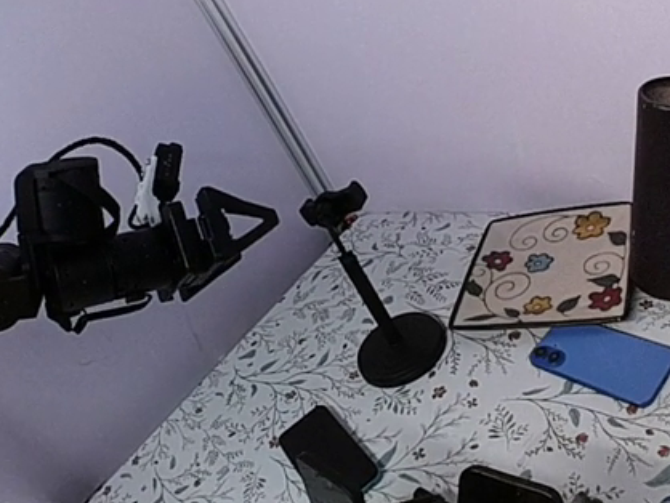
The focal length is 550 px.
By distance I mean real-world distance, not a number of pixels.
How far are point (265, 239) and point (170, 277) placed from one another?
0.517 m

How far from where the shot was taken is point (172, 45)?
0.830 metres

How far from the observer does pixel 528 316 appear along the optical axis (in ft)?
1.883

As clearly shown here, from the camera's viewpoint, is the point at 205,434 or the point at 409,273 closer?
the point at 205,434

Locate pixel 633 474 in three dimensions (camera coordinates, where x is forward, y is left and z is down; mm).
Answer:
(374, -245, 181)

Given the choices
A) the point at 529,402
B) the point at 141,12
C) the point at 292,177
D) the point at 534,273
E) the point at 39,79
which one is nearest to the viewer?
the point at 529,402

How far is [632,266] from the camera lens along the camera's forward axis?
0.519 metres

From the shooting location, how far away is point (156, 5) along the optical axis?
2.637ft

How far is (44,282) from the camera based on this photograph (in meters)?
0.399

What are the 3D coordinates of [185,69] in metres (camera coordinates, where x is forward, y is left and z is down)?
(0.848, 0.247, -0.302)

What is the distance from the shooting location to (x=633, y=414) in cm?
41.9

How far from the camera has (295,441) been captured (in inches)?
23.45

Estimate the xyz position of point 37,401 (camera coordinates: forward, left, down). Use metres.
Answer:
(0.714, 0.446, 0.222)

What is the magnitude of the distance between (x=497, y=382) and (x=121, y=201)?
1.964ft

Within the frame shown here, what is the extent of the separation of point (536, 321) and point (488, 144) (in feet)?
0.914

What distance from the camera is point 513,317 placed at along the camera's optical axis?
1.914ft

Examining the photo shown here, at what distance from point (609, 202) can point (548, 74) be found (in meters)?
0.188

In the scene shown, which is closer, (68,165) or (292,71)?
(68,165)

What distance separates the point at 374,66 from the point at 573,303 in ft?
1.426

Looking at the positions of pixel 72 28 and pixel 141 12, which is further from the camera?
pixel 141 12

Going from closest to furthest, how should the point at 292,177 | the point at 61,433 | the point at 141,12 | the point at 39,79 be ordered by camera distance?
the point at 39,79 → the point at 61,433 → the point at 141,12 → the point at 292,177

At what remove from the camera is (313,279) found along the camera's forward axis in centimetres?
90.7

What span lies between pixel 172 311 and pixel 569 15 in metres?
0.717
